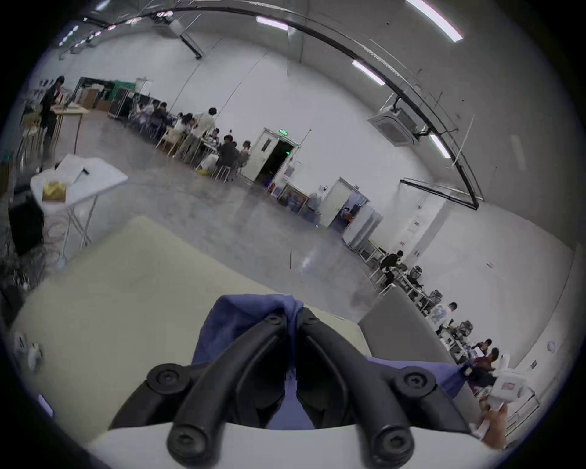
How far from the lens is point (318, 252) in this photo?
4128 mm

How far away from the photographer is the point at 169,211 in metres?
1.90

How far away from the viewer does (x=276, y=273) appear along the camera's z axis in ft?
7.58

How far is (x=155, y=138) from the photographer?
3.60 meters

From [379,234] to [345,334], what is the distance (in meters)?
7.47

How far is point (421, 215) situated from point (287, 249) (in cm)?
718.1

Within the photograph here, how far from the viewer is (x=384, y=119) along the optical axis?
8.925ft

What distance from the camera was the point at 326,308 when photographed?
88.34 inches

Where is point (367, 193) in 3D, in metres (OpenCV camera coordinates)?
(3.187, -1.781, 6.839)

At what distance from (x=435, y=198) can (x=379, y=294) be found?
19.129 ft

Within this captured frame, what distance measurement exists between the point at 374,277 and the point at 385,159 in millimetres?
4896

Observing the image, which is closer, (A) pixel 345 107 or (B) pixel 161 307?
(B) pixel 161 307

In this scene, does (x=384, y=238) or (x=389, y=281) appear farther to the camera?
(x=384, y=238)

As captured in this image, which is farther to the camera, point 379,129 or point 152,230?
point 379,129

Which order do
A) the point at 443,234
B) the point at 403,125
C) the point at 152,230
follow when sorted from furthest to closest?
the point at 443,234 → the point at 403,125 → the point at 152,230

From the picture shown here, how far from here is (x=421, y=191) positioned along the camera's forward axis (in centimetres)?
675.5

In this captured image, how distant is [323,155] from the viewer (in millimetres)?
6207

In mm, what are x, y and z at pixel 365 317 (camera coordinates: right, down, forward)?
(638, 723, 1340)

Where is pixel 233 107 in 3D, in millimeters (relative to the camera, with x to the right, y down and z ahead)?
(-2275, -4935, 5243)

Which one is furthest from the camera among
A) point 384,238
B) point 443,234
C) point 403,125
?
point 384,238

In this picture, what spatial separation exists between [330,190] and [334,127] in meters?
2.55

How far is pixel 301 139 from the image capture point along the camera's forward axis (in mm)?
5935

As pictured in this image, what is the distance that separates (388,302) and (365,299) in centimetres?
235.8
